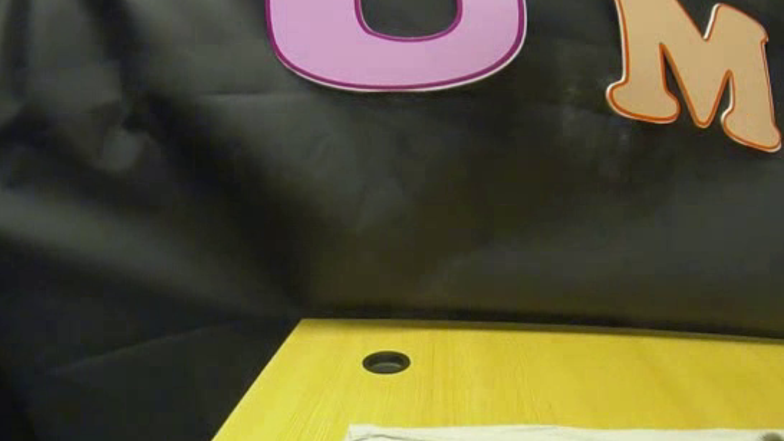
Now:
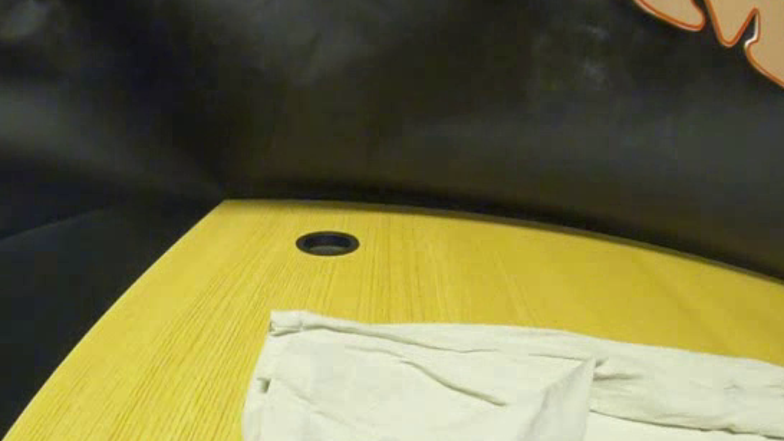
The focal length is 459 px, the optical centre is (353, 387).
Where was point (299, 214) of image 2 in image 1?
[363, 334]
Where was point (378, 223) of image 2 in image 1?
[425, 340]
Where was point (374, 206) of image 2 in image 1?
[422, 322]
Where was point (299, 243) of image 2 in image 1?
[364, 363]
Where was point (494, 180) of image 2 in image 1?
[517, 294]
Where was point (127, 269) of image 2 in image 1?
[223, 374]
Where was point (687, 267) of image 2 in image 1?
[689, 348]
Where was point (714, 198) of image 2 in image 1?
[709, 281]
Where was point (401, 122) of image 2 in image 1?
[437, 255]
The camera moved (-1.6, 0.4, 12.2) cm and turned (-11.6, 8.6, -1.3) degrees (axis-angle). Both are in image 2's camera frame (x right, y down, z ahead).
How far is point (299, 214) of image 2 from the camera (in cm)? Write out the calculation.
Match in image 1: (363, 334)
Lens distortion: too large to triangulate
Depth ≈ 45.3 cm
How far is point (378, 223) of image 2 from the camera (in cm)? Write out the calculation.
Match in image 1: (425, 340)
Lens distortion: too large to triangulate
Depth ≈ 44.0 cm
